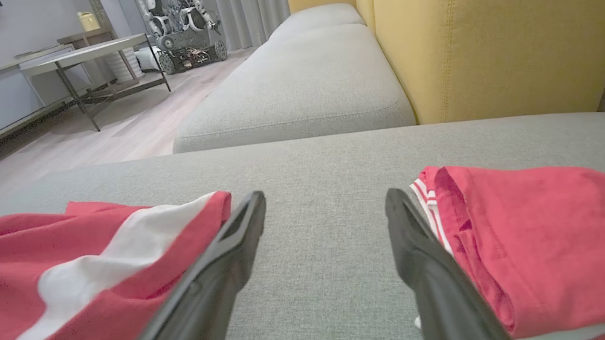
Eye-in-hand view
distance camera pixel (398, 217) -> 9.0 cm.
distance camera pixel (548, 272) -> 15.2 cm.
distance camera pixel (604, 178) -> 20.7 cm.
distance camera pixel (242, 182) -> 36.7 cm.
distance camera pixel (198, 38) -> 320.7 cm.
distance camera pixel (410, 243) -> 8.0 cm.
